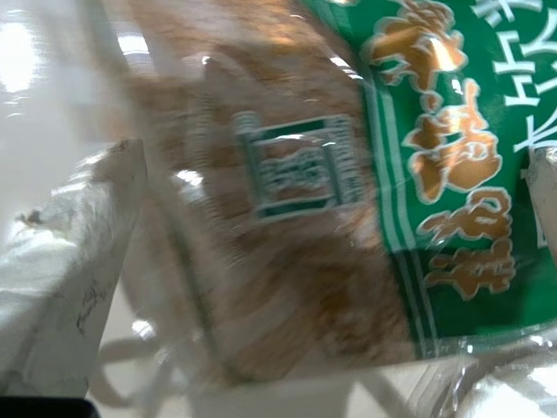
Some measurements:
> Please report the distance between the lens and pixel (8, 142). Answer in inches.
7.5 in
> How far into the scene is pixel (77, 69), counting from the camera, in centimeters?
17.9 cm
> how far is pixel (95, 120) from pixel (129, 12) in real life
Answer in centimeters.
4.5 cm
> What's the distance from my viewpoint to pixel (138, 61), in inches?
6.1 in
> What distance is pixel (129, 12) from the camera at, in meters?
0.153 m
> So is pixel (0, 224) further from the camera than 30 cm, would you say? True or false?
false
